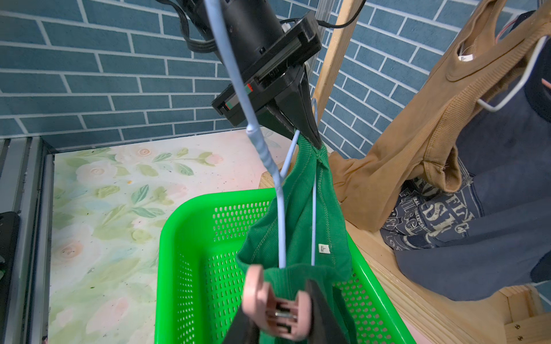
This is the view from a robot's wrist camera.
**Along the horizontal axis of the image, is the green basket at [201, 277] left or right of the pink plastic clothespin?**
Left

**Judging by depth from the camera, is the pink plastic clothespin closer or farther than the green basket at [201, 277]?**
Closer

